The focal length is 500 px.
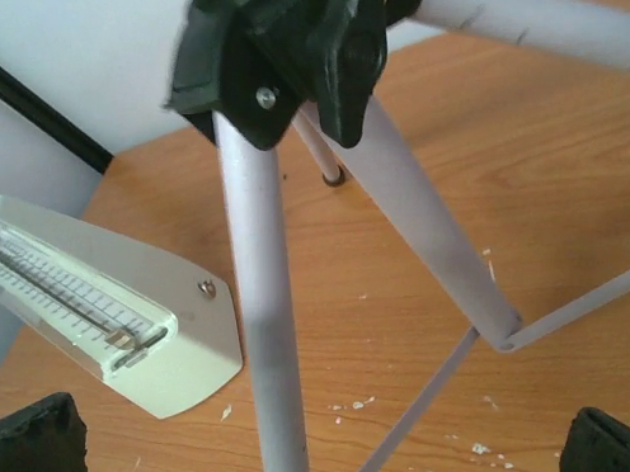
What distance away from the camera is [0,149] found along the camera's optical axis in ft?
2.416

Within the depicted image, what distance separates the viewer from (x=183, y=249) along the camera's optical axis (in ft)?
1.750

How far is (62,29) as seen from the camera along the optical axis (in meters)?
0.624

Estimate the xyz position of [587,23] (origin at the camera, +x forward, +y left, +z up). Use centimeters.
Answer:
(12.3, -6.7, 5.3)

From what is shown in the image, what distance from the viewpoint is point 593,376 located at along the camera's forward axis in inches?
9.81

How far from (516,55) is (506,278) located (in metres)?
0.209

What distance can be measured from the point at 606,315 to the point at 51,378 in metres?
0.539

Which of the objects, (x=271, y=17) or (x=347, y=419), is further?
(x=347, y=419)

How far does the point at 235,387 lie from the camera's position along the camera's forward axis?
0.383 meters

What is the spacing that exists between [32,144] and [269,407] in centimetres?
79.5

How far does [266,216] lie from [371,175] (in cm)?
4.7

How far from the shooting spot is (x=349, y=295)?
14.56 inches

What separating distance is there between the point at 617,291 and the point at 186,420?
31.9cm

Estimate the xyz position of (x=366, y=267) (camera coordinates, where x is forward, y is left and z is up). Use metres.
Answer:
(0.376, -0.039, -0.024)

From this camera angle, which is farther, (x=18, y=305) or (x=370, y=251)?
(x=370, y=251)

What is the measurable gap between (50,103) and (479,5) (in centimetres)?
80.1

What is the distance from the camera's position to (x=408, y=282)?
0.346 m

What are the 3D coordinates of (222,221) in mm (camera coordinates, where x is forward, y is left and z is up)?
(520, 96, 15)

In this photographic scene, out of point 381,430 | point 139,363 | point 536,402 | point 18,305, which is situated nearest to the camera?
point 536,402

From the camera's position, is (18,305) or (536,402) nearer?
(536,402)

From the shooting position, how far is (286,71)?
10.9 cm

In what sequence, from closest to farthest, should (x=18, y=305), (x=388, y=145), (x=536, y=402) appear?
(x=388, y=145) < (x=536, y=402) < (x=18, y=305)

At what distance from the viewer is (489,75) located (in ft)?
1.362
